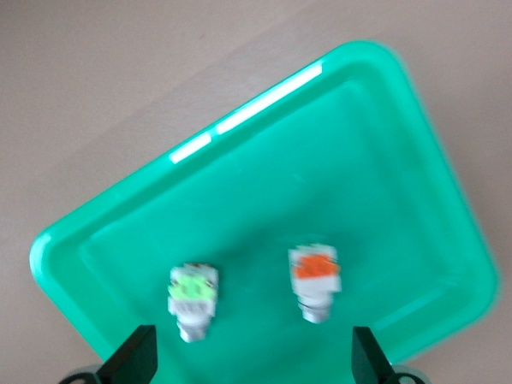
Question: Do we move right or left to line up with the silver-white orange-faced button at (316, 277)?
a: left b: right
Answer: b

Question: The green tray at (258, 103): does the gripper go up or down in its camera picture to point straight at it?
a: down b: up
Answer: b

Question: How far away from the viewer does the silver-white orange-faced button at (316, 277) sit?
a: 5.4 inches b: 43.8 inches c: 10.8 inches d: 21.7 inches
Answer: c

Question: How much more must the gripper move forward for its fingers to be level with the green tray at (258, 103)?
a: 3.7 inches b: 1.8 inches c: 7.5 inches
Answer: a

